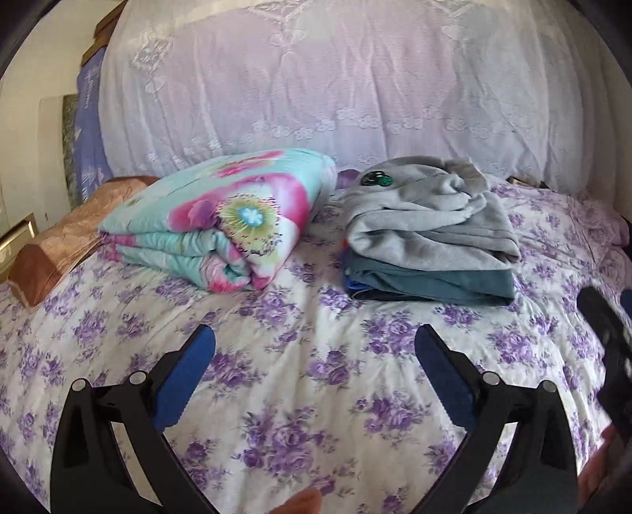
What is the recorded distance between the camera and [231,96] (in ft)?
1.752

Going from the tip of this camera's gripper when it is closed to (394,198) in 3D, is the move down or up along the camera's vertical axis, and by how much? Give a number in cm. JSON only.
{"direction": "up", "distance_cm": 11.2}

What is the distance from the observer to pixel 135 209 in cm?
36.3

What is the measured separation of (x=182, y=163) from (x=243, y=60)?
1.263ft

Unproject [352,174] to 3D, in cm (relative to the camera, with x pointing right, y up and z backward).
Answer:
(10.4, 22.5, -61.5)

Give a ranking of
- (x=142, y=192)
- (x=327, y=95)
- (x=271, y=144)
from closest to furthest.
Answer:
(x=142, y=192) → (x=327, y=95) → (x=271, y=144)

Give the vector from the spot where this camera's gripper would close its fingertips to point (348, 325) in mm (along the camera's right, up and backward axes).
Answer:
(40, -41, -140)

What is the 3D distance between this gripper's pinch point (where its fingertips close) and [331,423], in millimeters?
113

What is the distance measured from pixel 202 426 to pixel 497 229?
392mm

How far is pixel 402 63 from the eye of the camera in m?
0.418

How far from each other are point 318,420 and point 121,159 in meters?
1.026

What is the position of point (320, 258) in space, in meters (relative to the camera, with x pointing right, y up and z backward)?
(0.010, 0.001, -0.389)

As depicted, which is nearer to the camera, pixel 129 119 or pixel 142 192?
pixel 142 192

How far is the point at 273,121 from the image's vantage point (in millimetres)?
569

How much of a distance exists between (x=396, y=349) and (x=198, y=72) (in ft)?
2.642

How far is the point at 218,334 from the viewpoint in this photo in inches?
9.42

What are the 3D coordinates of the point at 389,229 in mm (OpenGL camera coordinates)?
(91, 36, -280)

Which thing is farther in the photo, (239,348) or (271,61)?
(271,61)

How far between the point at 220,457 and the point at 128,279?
33.2 centimetres

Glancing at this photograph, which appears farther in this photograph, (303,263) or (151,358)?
(303,263)

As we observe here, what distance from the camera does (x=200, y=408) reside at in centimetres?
16.5

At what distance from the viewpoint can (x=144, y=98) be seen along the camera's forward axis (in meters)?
0.526

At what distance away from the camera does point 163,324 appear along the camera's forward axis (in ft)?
0.826

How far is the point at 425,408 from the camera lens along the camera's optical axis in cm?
17.4

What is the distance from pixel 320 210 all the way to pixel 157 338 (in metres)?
0.396

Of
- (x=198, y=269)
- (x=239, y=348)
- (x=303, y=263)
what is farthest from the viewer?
(x=303, y=263)

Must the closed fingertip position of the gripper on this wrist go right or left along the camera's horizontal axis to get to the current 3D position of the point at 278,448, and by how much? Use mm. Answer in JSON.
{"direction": "left", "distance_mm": 28}
